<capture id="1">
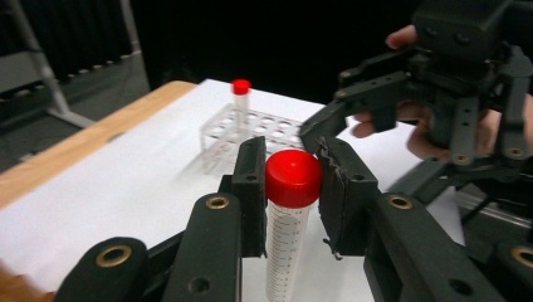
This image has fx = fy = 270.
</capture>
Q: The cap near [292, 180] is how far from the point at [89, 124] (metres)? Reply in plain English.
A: roughly 1.749 metres
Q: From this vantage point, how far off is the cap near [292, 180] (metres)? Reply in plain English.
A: The depth is 0.083 metres.
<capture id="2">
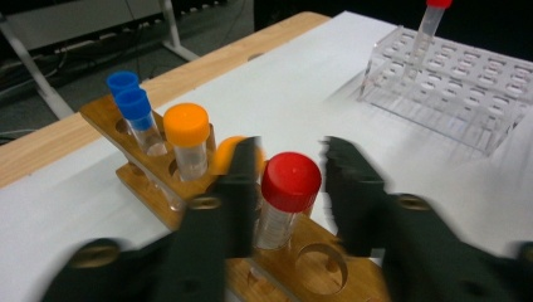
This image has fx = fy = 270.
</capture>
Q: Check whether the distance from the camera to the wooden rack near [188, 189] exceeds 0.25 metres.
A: No
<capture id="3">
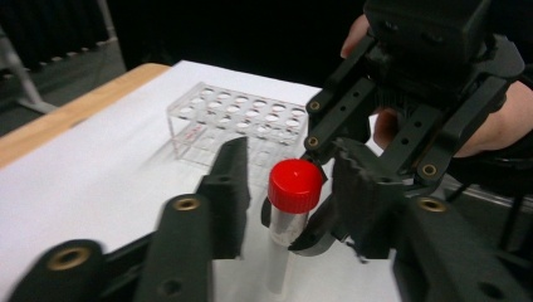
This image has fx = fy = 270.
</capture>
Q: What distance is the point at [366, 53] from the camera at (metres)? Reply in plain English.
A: About 0.158 metres.
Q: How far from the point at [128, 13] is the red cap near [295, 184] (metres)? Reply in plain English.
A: 1.480 metres or so.
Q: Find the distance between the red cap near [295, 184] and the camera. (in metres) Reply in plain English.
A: Close to 0.104 metres.
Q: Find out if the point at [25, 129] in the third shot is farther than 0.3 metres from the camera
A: Yes
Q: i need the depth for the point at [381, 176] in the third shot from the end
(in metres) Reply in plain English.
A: It's about 0.389 metres away.
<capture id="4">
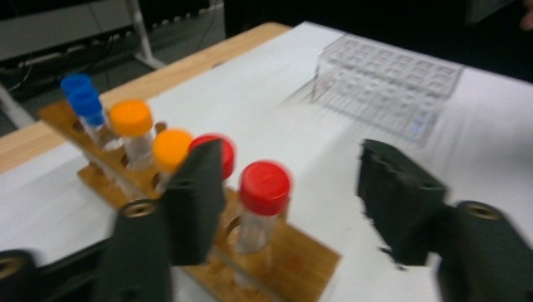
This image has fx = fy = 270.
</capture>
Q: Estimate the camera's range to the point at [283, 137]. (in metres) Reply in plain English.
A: Around 0.330 metres.
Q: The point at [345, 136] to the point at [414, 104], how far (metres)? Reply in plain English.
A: 0.083 metres or so.
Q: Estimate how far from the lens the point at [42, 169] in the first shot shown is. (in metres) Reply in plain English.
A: Looks like 0.403 metres.
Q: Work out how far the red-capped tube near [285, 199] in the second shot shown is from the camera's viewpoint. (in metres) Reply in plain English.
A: I'd say 0.087 metres.
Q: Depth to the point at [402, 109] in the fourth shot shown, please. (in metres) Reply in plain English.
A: About 0.320 metres from the camera.
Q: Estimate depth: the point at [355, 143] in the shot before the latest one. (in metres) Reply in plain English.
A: I'd estimate 0.098 metres.
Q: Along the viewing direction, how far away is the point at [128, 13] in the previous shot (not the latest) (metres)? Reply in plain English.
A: Its depth is about 1.260 metres.
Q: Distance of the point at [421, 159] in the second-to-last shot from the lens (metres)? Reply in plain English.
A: 0.123 metres.
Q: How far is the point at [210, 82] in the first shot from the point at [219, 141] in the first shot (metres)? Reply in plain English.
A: About 0.314 metres apart.
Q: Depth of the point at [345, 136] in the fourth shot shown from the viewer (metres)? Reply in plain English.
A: Around 0.335 metres.
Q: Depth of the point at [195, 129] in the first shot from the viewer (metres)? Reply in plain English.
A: Roughly 0.470 metres.
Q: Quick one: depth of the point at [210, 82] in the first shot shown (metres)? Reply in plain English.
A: It's about 0.623 metres away.
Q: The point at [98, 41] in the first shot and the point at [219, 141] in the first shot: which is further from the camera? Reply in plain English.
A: The point at [98, 41] in the first shot is further.
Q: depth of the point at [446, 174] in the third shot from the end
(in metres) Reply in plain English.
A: Roughly 0.270 metres from the viewpoint.
